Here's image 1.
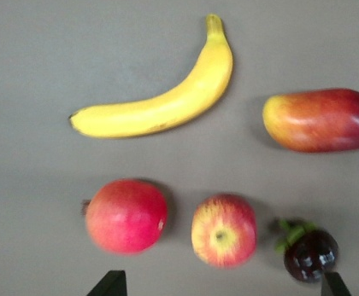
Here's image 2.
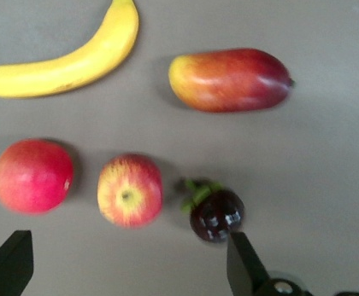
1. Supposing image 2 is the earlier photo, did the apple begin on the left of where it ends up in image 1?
yes
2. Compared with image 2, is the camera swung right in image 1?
no
